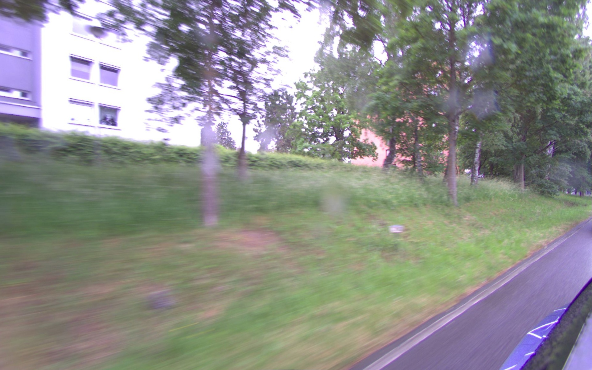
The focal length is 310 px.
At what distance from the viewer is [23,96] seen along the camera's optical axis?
20.4 metres

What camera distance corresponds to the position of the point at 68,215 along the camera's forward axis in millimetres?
4459

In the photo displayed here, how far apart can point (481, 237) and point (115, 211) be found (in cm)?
853

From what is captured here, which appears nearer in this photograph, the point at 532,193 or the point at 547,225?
the point at 547,225

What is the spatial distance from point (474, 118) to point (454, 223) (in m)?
5.93

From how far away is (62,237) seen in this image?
4.18 m

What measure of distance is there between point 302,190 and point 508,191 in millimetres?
15746

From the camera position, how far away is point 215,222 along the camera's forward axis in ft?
17.5

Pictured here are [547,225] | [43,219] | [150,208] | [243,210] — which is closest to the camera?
[43,219]

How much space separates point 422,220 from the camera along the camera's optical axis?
30.0 feet

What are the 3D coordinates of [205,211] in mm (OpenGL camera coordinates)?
(-1512, -508, -5348)

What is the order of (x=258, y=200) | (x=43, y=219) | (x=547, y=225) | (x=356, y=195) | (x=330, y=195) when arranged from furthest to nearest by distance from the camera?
(x=547, y=225)
(x=356, y=195)
(x=330, y=195)
(x=258, y=200)
(x=43, y=219)

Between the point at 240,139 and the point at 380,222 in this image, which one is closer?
the point at 380,222

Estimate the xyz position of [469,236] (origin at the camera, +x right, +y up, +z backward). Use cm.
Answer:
(507, -153, -876)

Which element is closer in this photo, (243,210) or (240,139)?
(243,210)

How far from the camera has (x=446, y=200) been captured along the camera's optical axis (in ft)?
37.5

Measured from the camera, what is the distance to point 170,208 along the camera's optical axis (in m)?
5.21

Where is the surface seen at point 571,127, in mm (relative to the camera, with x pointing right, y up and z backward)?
(16858, 3123, -18489)

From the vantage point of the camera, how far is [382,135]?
15704 mm

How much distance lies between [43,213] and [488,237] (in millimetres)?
9681

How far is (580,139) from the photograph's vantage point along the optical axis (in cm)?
2100

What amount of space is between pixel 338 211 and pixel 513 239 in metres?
4.70

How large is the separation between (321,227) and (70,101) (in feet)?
63.6
